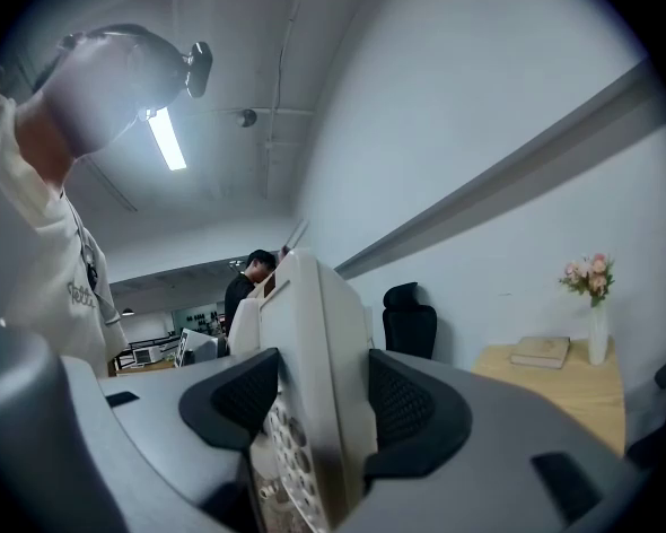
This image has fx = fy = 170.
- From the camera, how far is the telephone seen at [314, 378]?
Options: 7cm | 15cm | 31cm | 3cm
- 7cm
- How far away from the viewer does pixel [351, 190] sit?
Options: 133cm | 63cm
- 133cm
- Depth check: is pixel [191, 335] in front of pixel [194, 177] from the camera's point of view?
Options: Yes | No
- Yes
